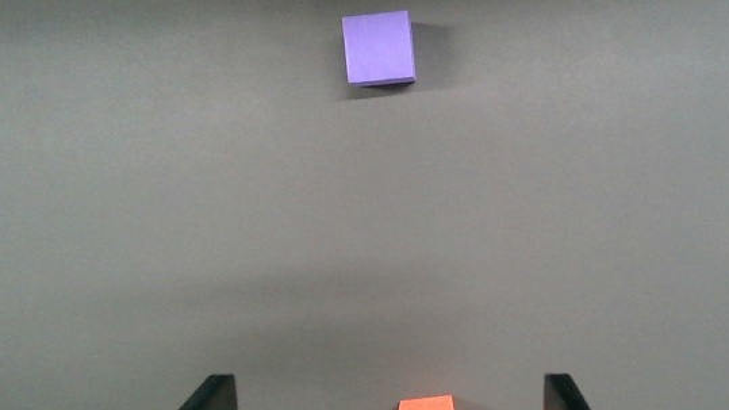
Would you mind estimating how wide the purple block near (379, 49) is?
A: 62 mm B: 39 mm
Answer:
A: 62 mm
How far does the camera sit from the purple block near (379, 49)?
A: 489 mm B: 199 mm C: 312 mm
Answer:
A: 489 mm
